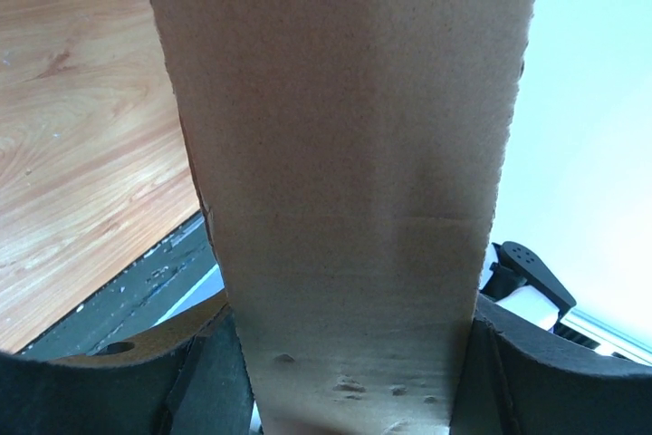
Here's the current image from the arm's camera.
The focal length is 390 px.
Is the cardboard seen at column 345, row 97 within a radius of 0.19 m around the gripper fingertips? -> Yes.
